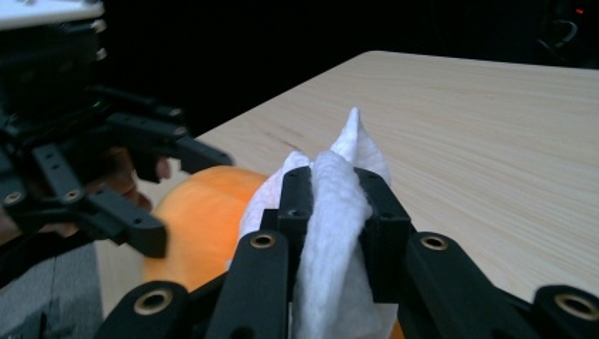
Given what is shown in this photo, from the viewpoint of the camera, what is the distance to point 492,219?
0.805ft

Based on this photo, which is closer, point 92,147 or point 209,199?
point 209,199

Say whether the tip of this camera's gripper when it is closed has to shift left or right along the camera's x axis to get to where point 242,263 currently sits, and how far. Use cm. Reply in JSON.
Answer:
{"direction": "left", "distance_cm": 2.0}

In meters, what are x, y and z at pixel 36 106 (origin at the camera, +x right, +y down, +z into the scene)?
(-0.145, -0.034, 0.168)

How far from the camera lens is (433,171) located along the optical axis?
30.8 cm

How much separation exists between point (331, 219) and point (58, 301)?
5.229ft

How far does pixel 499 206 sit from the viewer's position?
254mm

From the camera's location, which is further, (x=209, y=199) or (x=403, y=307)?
(x=209, y=199)

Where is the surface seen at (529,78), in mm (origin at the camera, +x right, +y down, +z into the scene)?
(309, -122, 409)

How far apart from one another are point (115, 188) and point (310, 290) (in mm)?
179

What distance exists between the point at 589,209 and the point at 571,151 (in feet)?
0.253

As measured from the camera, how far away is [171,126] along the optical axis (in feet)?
0.608

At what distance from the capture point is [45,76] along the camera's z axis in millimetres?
166

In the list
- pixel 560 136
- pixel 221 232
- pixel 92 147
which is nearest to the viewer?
pixel 221 232

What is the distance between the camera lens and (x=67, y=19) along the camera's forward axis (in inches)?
6.41

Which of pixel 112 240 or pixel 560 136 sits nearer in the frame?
pixel 112 240

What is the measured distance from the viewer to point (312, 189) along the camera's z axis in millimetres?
88

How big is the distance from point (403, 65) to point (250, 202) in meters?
0.527

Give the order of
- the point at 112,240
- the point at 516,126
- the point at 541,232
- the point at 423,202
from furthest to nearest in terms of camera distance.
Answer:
the point at 516,126
the point at 423,202
the point at 541,232
the point at 112,240

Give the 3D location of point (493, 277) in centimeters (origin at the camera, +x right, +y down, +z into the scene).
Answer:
(13.3, 7.4, 20.8)

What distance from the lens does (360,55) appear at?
65.6 cm

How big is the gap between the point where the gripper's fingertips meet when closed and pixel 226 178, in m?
0.055

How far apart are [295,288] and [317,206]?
2.1 centimetres

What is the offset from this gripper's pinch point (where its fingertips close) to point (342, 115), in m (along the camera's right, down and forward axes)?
(0.056, -0.087, 0.345)

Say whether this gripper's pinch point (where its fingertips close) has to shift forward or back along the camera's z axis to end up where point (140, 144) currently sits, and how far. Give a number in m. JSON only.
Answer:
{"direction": "forward", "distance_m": 0.075}

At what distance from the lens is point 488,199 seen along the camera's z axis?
26.3cm

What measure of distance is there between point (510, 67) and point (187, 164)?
483 millimetres
